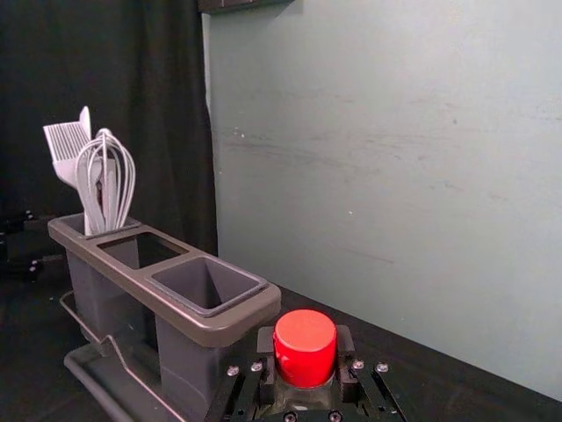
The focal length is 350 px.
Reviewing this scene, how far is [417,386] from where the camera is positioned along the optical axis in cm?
35.4

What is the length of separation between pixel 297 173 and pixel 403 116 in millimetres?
276

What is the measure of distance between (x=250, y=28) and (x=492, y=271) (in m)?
0.726

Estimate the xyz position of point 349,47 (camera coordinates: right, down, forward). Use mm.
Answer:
(136, -326, 682)

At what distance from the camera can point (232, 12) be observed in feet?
2.687

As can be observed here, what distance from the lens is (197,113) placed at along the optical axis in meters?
0.915

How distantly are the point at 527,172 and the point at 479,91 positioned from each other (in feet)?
0.505

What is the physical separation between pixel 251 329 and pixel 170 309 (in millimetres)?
46

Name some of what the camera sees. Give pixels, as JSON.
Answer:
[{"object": "red cap", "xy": [305, 347]}]

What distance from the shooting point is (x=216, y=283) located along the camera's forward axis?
24.8 centimetres

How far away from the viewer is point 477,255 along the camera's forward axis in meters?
0.636

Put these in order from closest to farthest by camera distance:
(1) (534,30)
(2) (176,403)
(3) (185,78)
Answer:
(2) (176,403) → (1) (534,30) → (3) (185,78)

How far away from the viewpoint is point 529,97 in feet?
1.754

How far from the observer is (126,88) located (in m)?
0.829

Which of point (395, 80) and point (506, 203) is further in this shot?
point (395, 80)

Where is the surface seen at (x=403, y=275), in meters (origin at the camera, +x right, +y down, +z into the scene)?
(0.261, 0.135, 0.732)

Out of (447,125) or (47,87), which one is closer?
(447,125)

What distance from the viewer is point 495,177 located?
58.8 centimetres
